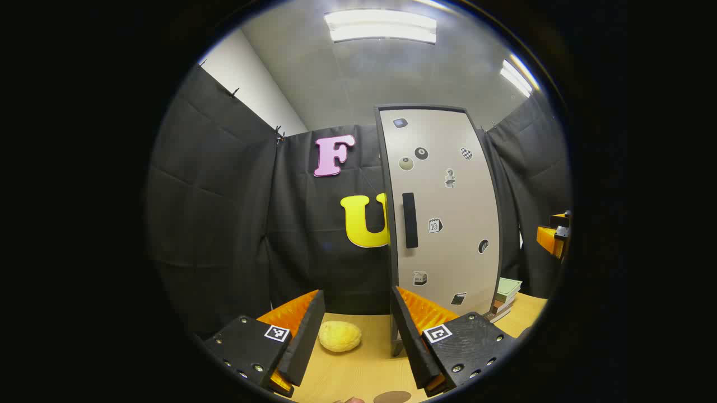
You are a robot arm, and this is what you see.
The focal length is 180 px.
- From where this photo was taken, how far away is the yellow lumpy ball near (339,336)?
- approx. 47.4 centimetres
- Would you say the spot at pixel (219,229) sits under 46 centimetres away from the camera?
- no
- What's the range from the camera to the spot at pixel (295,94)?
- approx. 222.6 centimetres
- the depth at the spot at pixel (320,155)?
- approx. 111.9 centimetres
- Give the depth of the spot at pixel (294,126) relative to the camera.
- approx. 246.0 centimetres
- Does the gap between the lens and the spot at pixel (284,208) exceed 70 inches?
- no
